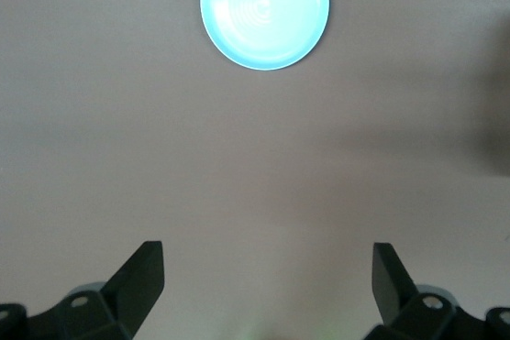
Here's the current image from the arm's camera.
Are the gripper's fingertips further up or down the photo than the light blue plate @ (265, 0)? Down
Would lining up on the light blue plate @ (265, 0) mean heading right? No
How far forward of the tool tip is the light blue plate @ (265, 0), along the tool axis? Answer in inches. 14.8
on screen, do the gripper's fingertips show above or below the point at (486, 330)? Above
